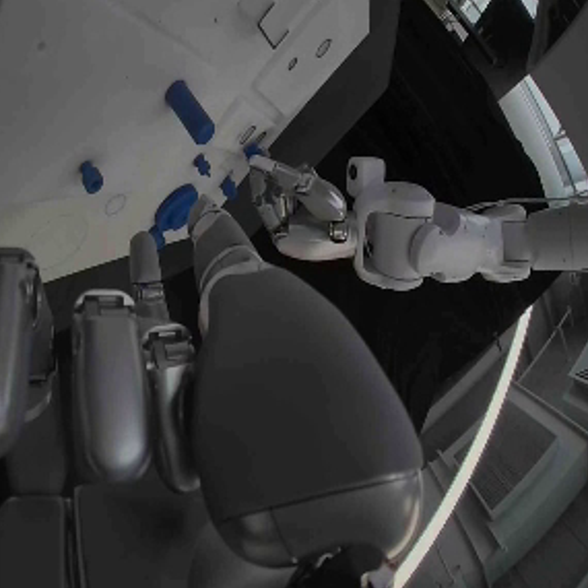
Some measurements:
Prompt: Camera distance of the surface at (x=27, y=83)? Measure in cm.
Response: 6.7 centimetres

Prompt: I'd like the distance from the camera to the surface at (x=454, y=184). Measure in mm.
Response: 1389 millimetres

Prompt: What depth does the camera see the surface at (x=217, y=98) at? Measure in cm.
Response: 21.4 centimetres

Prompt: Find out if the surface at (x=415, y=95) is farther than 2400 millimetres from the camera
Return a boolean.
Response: False

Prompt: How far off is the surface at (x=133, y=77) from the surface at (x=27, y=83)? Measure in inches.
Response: 2.4 inches

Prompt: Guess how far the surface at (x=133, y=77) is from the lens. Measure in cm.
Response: 11.7 centimetres

